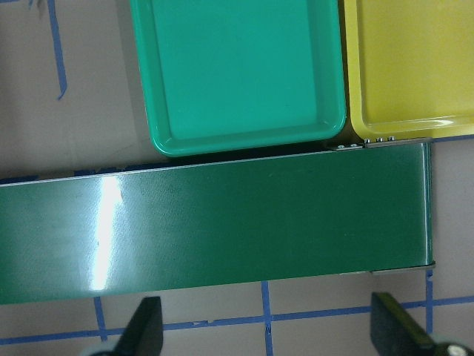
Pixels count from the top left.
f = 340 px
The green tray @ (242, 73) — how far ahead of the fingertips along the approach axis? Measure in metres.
about 0.313 m
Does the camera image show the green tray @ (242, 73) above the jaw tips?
yes
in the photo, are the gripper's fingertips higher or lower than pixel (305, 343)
higher
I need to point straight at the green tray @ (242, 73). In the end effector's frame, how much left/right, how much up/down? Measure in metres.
0.008 m to the left, 0.161 m up
